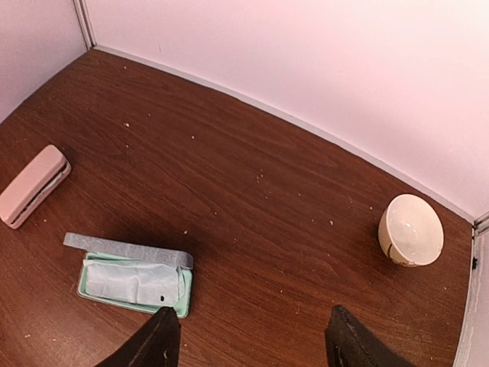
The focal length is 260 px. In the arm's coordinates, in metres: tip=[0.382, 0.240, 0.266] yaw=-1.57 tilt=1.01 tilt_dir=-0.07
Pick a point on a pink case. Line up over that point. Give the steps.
Pink case: pixel (50, 167)
Going straight down, the gripper lands at: (234, 331)
Gap right in the image ≈ -0.321 m
Gap up in the image ≈ 0.213 m
Image right, in the arm's axes = (cos(yaw), sin(yaw)) = (cos(-1.57), sin(-1.57)) = (0.001, -1.000)
Image up, in the arm's axes = (-sin(yaw), cos(yaw)) = (1.000, 0.001)
Move = gap right × image right + gap up × image up = -0.321 × (0.001, -1.000) + 0.213 × (1.000, 0.001) = (0.213, 0.321) m
New position = tip + move = (0.382, 0.240) + (0.213, 0.321) = (0.595, 0.561) m
Distance to move = √(0.213² + 0.321²) = 0.385 m
Lined up to begin with (within 0.02 m)? 0.385 ≥ 0.02, so no
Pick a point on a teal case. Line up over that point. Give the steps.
Teal case: pixel (182, 306)
Going straight down, the gripper lands at: (234, 331)
Gap right in the image ≈ -0.068 m
Gap up in the image ≈ 0.031 m
Image right, in the arm's axes = (cos(yaw), sin(yaw)) = (cos(-1.57), sin(-1.57)) = (0.001, -1.000)
Image up, in the arm's axes = (-sin(yaw), cos(yaw)) = (1.000, 0.001)
Move = gap right × image right + gap up × image up = -0.068 × (0.001, -1.000) + 0.031 × (1.000, 0.001) = (0.031, 0.068) m
New position = tip + move = (0.382, 0.240) + (0.031, 0.068) = (0.413, 0.308) m
Distance to move = √(0.031² + 0.068²) = 0.075 m
Lined up to begin with (within 0.02 m)? 0.075 ≥ 0.02, so no
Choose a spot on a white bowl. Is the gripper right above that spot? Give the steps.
White bowl: pixel (409, 227)
Going straight down, the gripper lands at: (234, 331)
Gap right in the image ≈ 0.287 m
Gap up in the image ≈ 0.135 m
Image right, in the arm's axes = (cos(yaw), sin(yaw)) = (cos(-1.57), sin(-1.57)) = (0.001, -1.000)
Image up, in the arm's axes = (-sin(yaw), cos(yaw)) = (1.000, 0.001)
Move = gap right × image right + gap up × image up = 0.287 × (0.001, -1.000) + 0.135 × (1.000, 0.001) = (0.135, -0.287) m
New position = tip + move = (0.382, 0.240) + (0.135, -0.287) = (0.517, -0.047) m
Distance to move = √(0.135² + (-0.287)²) = 0.317 m
Lined up (within 0.02 m)? 0.317 ≥ 0.02, so no
